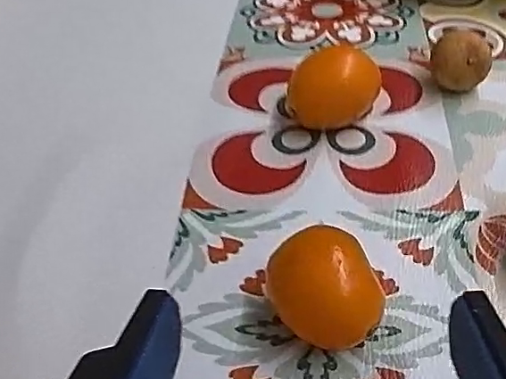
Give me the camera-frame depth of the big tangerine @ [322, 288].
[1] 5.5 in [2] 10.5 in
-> 1
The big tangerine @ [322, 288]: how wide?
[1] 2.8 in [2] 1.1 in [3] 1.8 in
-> 2
